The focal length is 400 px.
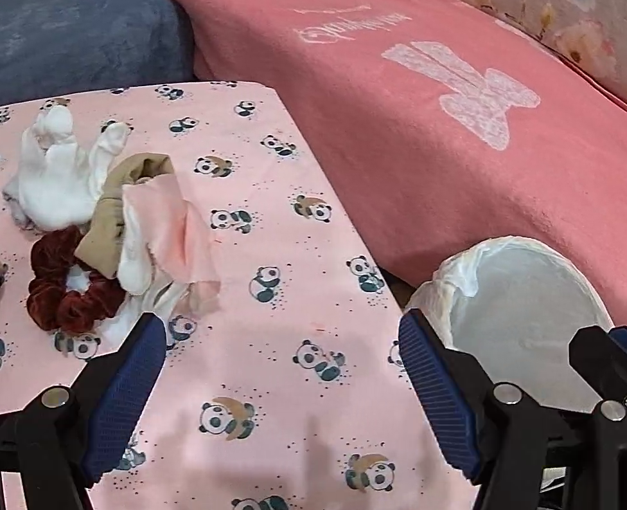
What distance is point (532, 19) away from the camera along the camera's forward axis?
0.76 m

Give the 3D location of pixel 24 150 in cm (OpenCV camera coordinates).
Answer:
(-20.0, -6.8, 21.4)

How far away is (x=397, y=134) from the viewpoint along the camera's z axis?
45.2 cm

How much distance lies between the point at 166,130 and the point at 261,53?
0.785 ft

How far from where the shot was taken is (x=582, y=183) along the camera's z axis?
1.458 ft

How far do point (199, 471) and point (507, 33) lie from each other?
99.7cm

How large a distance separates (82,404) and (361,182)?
484mm

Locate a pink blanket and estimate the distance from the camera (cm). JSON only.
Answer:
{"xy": [467, 100], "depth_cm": 47.4}

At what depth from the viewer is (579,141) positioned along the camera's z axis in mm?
514

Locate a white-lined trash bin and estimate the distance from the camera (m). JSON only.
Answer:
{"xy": [519, 305], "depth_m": 0.436}

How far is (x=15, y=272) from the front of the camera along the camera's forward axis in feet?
0.80

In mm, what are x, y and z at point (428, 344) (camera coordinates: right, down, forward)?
(31, 25, 103)

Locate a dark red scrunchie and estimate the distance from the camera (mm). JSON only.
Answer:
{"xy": [69, 286], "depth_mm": 245}

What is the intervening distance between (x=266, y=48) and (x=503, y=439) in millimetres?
560

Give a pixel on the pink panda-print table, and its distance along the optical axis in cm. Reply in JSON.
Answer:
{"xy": [274, 434], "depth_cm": 23.6}

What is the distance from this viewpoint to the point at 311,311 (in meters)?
0.29

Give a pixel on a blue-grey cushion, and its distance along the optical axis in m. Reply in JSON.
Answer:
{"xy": [17, 47], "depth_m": 0.424}

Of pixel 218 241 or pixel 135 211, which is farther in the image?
pixel 218 241

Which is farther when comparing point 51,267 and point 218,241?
point 218,241

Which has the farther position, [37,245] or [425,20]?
[425,20]

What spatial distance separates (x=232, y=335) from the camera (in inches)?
10.62

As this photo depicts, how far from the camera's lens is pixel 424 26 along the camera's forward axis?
618 millimetres
